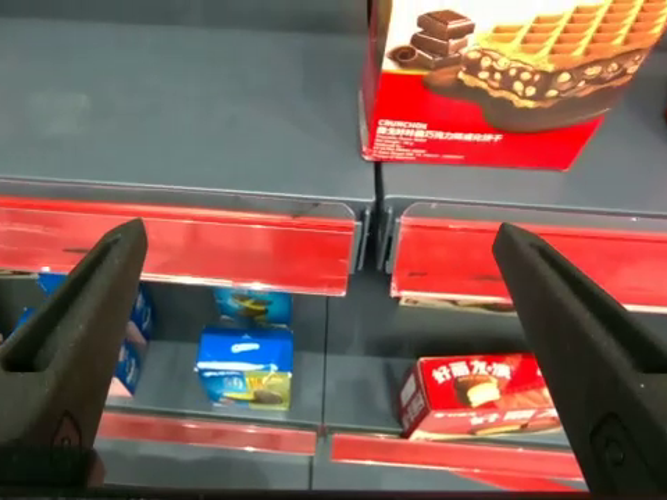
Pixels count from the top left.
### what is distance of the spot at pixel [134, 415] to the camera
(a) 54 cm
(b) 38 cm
a

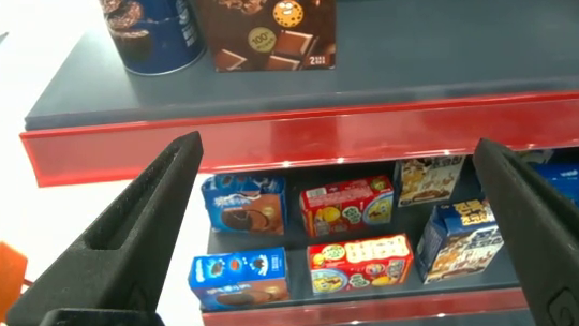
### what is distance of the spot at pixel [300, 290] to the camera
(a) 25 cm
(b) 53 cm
b

